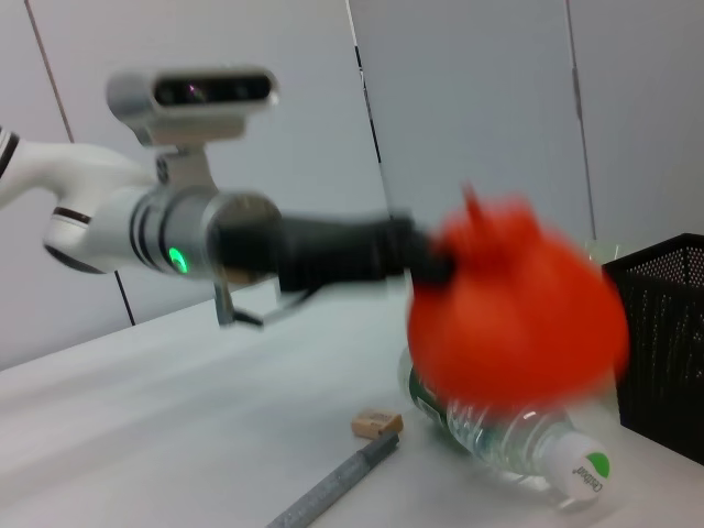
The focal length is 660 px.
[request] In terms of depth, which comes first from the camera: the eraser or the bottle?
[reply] bottle
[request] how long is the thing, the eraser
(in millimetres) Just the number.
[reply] 38
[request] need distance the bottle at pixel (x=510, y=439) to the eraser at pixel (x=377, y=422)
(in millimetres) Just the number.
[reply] 122
